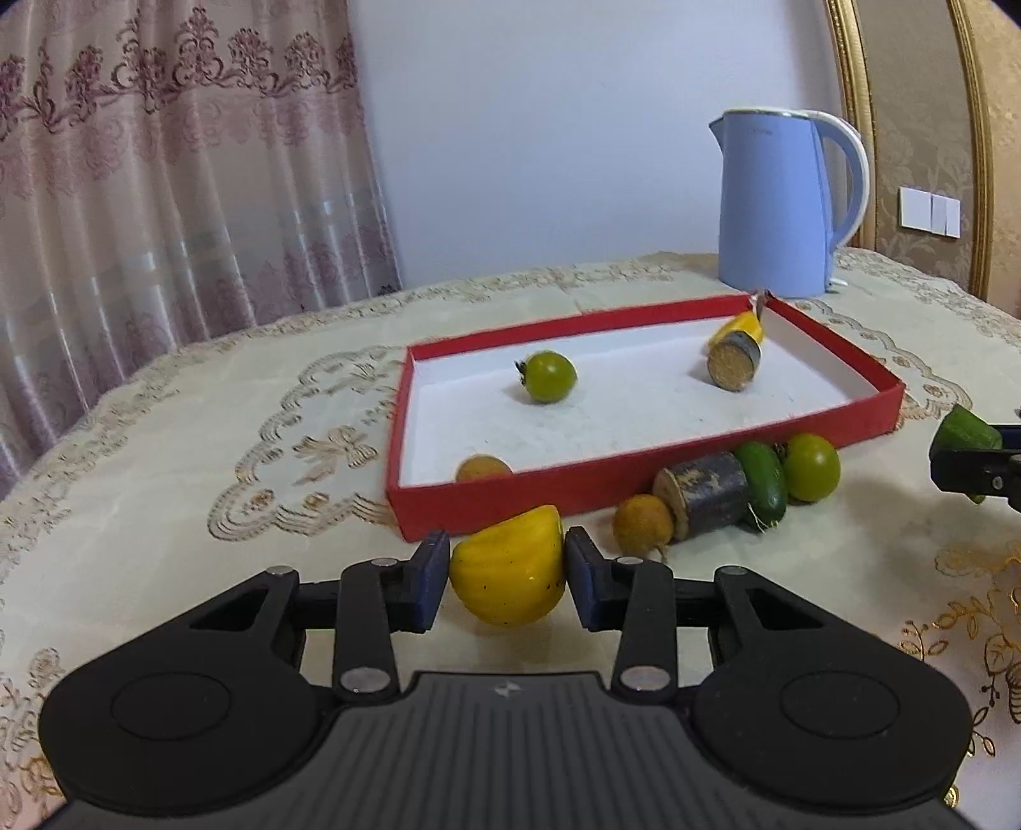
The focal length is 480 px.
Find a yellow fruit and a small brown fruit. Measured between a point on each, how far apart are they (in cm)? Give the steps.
Yellow fruit: at (506, 564), depth ≈ 12.5 cm
Small brown fruit: at (482, 465), depth ≈ 23.0 cm
Gap across the image ≈ 2.1 cm
Depth gap = 23.0 - 12.5 = 10.5 cm
Distance = √(gap across the image² + depth gap²) = √(2.1² + 10.5²) = 10.7 cm
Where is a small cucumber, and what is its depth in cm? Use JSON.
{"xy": [762, 481], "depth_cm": 19.6}
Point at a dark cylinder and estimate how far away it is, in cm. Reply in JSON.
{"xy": [705, 495], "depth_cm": 19.0}
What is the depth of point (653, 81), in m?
0.953
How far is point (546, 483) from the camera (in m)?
0.214
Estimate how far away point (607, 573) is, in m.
0.102
